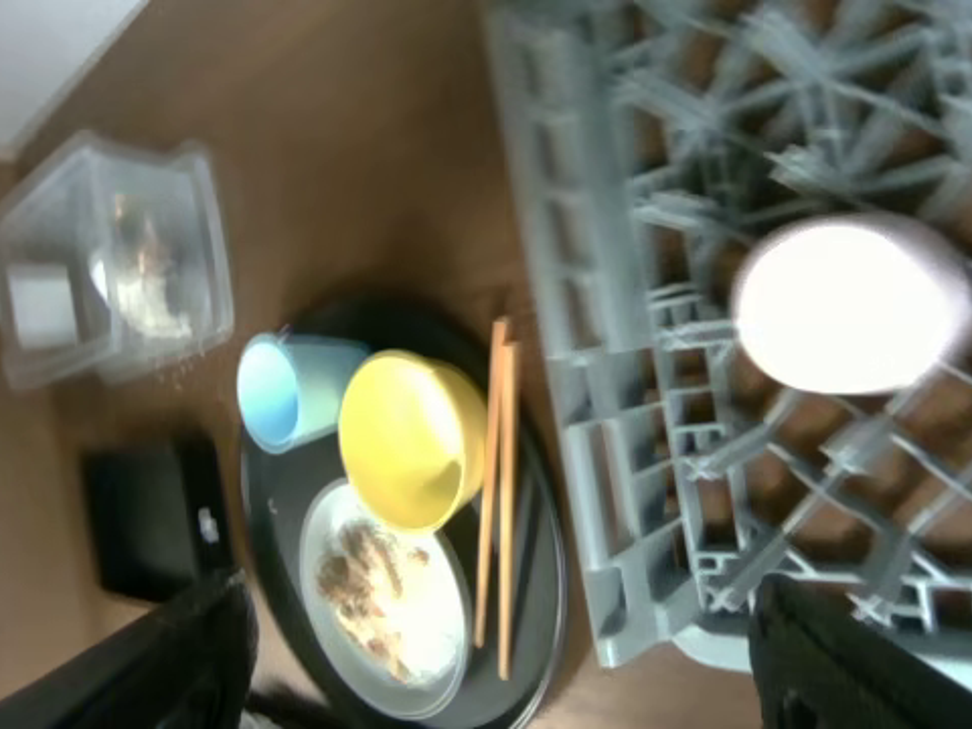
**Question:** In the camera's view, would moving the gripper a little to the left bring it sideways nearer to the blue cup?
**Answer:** yes

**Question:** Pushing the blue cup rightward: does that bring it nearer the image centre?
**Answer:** yes

